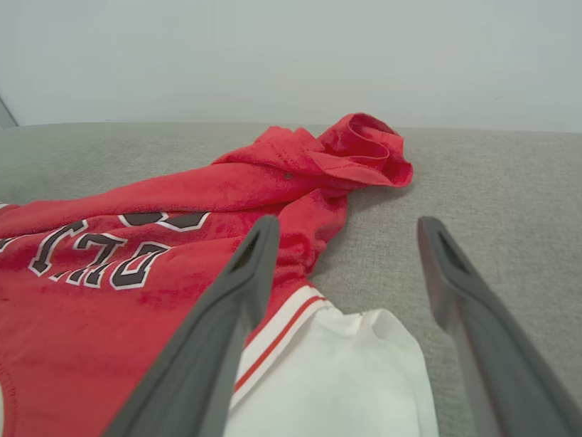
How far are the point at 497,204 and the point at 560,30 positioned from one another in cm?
34.6

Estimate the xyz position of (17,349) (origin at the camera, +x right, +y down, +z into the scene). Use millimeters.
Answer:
(-154, 74, 216)

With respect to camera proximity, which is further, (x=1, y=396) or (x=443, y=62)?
(x=443, y=62)

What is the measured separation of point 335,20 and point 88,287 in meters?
0.465

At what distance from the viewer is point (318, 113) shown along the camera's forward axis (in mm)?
593

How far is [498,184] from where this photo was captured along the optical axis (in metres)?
0.261

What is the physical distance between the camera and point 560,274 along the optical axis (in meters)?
0.186

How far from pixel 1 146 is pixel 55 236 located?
1.243 ft

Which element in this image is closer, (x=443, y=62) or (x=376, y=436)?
(x=376, y=436)

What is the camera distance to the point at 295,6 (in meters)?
0.504

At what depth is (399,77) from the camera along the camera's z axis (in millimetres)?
509

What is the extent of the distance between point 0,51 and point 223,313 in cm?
97.6

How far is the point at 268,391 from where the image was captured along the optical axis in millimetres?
172

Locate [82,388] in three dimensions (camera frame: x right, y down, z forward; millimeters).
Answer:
(-105, 86, 191)

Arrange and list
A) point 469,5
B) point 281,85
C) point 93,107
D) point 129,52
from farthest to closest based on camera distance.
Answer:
point 93,107 → point 129,52 → point 281,85 → point 469,5

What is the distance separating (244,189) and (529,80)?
0.455 metres

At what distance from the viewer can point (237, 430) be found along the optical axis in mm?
163

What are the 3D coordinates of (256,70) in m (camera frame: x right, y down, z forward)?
(-0.057, -0.248, 0.589)

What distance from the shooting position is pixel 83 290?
22.8 centimetres

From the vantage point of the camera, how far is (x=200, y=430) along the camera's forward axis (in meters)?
0.062

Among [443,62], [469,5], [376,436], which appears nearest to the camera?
[376,436]

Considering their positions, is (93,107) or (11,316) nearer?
(11,316)

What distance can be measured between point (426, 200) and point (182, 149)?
0.273 meters
